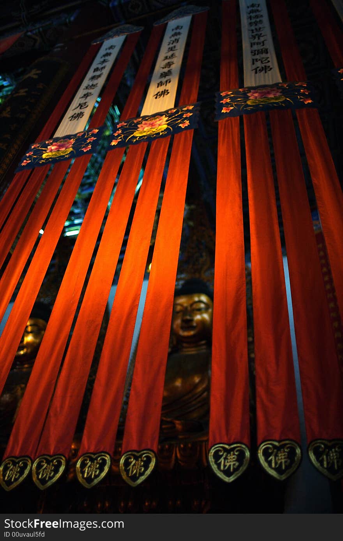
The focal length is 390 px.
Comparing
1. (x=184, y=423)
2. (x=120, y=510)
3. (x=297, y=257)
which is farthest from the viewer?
(x=184, y=423)

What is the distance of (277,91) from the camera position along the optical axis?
377 centimetres

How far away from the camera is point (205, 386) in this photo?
412 centimetres

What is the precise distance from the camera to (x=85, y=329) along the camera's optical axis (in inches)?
103

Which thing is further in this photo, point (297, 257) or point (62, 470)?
point (297, 257)

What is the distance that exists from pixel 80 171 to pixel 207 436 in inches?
109

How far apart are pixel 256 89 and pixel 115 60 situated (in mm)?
3068

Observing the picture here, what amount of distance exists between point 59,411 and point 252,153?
2424 millimetres

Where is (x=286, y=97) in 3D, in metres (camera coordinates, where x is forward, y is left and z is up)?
(3.67, -1.08, 1.63)

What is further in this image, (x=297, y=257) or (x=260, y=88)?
(x=260, y=88)

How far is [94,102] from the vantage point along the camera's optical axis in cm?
470

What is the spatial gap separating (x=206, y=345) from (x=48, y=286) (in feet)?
8.55

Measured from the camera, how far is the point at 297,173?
9.77 feet

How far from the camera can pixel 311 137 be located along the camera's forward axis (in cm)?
321

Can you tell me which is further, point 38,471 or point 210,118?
point 210,118

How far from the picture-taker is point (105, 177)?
3754mm

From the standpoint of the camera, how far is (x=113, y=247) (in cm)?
306

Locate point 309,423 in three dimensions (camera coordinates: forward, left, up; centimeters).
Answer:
(183, -65, -72)

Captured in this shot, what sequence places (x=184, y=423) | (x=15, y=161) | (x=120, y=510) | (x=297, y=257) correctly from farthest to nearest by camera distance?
(x=15, y=161), (x=184, y=423), (x=120, y=510), (x=297, y=257)

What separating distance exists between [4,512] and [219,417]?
2.22 metres

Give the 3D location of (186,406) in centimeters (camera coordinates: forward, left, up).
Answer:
(396, -16, -138)

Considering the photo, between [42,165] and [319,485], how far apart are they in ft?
13.4

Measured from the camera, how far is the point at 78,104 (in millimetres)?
4789
